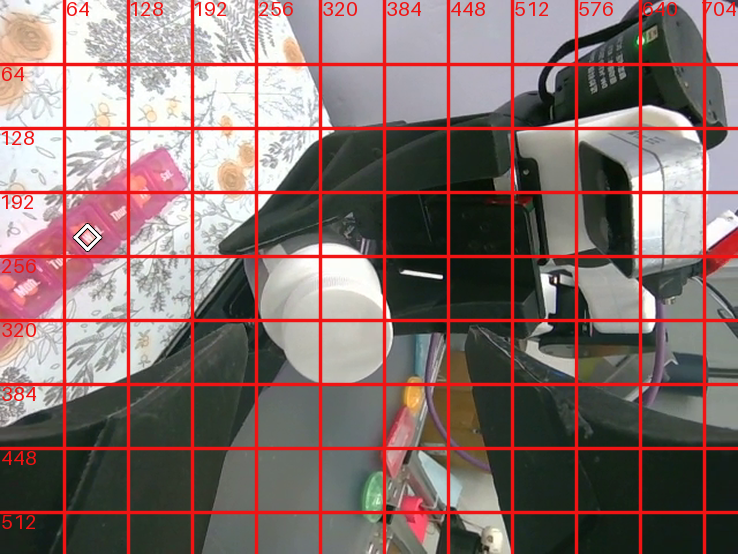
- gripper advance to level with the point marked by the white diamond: 147 millimetres
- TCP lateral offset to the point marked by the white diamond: left by 196 millimetres
